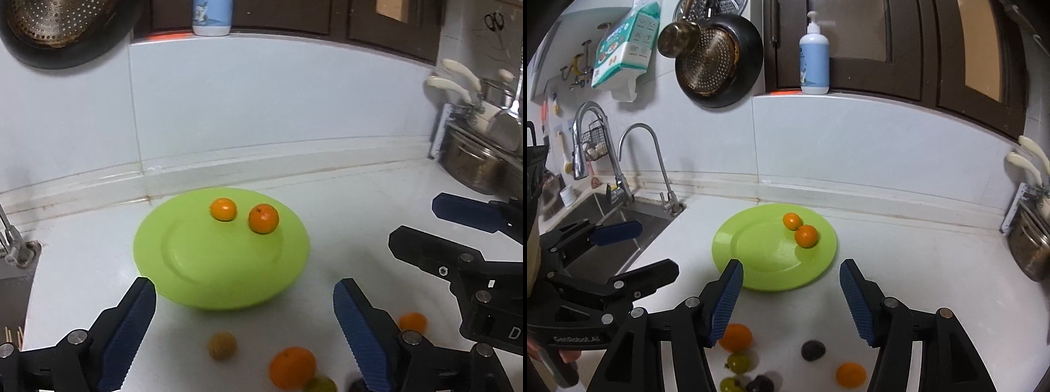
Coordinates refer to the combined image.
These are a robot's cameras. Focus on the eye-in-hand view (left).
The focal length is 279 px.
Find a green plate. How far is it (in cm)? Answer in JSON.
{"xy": [203, 277], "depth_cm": 31.0}
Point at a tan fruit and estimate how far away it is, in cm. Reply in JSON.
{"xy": [221, 346], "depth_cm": 22.5}
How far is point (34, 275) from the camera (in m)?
0.294
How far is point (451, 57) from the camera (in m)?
0.517
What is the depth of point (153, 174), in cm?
42.4
